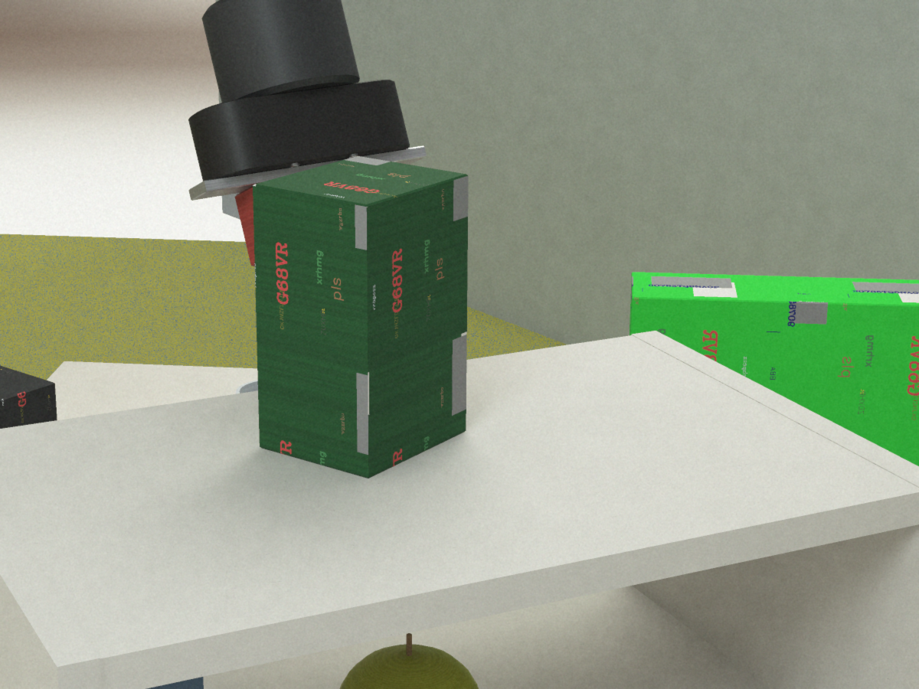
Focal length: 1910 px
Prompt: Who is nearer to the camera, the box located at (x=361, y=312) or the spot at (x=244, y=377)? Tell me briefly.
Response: The nearer one is the box located at (x=361, y=312).

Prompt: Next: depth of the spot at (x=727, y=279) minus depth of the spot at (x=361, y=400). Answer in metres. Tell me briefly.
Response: The spot at (x=727, y=279) sits 0.349m further back.

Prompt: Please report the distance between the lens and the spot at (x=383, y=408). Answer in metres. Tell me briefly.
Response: That's 0.842m.

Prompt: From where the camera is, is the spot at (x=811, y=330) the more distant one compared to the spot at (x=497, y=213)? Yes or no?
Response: no

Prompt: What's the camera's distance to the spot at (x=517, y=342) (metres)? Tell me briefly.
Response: About 5.084m from the camera.

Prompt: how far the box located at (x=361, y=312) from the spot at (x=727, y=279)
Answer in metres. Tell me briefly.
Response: It comes to 0.418m.

